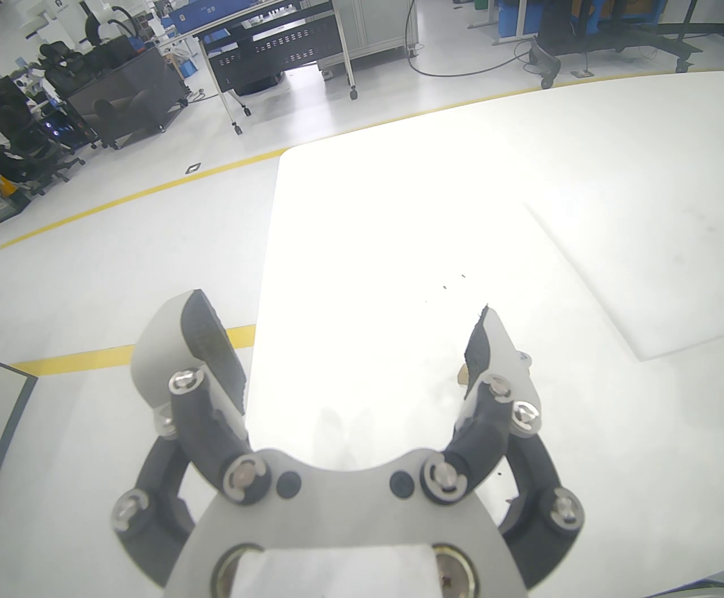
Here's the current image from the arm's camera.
Question: Please identify which of pixel 565,449 and the flat sheet @ 622,283 is nearest the camera.
Answer: pixel 565,449

Question: Give me the depth of pixel 91,517. Report lengths in cm. Just the number.
Answer: 92.9

Question: Quick one: depth of pixel 195,128? Report lengths in cm. Just the number.
Answer: 278.4

Question: how far away is the flat sheet @ 622,283 from pixel 293,115
Report lengths in cm. Just the number.
Answer: 274.1

Question: Estimate the camera's range to pixel 534,28. Report lengths in cm. Just the number.
Answer: 203.6

Question: Find the distance between pixel 599,409 and the camera. Report lengths in cm. Just the number.
Answer: 19.2

Question: Straight-line distance, pixel 599,409 to pixel 534,28? Report lengths in cm. Just the number.
Answer: 328.1

Question: Estimate the camera's range to pixel 102,383. Report lengths in cm. Just the number.
Answer: 126.1

